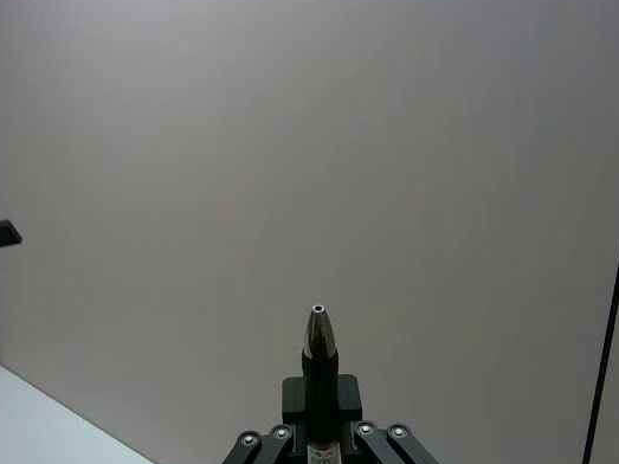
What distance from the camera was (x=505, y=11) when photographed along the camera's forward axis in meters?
0.34

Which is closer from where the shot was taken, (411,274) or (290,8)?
(411,274)

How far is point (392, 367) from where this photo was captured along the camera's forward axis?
40.2 centimetres

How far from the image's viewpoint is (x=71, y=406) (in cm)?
73.6

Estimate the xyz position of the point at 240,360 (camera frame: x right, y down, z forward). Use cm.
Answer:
(-7.7, 14.4, 51.7)

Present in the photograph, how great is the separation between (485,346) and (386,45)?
0.842ft

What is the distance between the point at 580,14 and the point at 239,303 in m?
0.39

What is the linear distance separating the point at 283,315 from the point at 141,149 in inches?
11.12

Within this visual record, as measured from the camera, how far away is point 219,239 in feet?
1.69

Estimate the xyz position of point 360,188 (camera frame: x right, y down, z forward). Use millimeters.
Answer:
(45, -38, 411)

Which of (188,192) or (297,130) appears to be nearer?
(297,130)

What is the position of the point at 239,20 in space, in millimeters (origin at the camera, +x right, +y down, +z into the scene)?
(-70, -213, 476)

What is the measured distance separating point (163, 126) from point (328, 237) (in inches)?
10.28

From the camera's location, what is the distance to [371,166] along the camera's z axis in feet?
1.33

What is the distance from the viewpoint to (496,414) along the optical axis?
0.36 metres

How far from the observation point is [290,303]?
464mm

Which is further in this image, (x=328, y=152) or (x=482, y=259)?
(x=328, y=152)

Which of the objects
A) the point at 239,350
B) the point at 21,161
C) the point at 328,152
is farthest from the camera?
the point at 21,161

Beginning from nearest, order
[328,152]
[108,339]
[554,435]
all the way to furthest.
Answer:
[554,435]
[328,152]
[108,339]

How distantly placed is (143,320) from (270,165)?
295mm

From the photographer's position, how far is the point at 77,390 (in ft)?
2.37

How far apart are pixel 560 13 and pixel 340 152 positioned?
0.19 metres

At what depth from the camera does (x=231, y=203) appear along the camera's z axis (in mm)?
500
